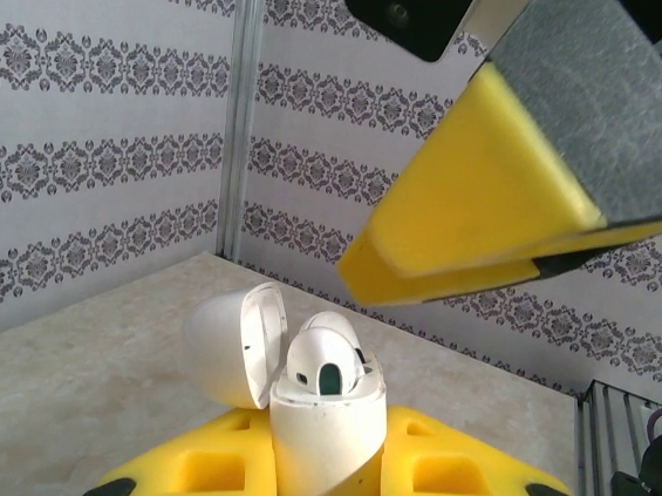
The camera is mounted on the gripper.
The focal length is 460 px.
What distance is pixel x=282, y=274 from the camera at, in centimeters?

about 96.2 centimeters

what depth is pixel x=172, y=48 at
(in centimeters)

about 73.2 centimeters

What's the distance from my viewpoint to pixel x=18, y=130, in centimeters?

about 56.0 centimeters

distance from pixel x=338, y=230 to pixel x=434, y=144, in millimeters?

about 792 millimeters

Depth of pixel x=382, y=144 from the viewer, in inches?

about 31.4 inches

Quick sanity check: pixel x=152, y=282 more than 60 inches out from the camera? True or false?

false

